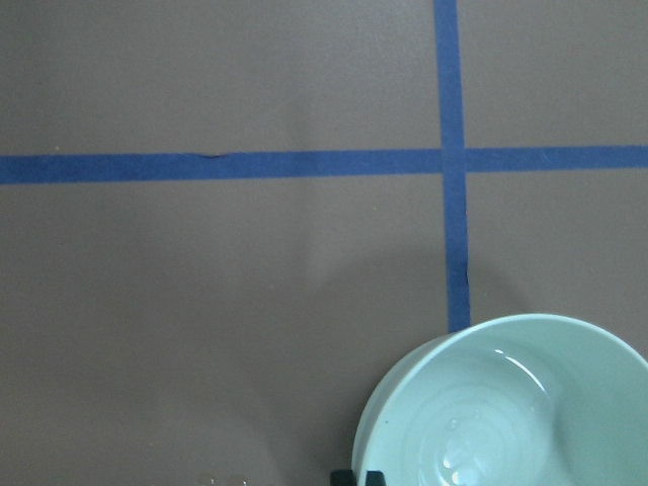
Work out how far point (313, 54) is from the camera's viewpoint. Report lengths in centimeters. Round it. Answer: Approximately 18 cm.
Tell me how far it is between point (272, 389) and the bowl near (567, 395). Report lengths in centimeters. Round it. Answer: Approximately 12 cm.
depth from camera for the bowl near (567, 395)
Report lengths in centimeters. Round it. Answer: Approximately 20 cm.
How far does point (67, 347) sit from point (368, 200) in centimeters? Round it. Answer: Approximately 13 cm.
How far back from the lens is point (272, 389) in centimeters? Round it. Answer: Approximately 18 cm.
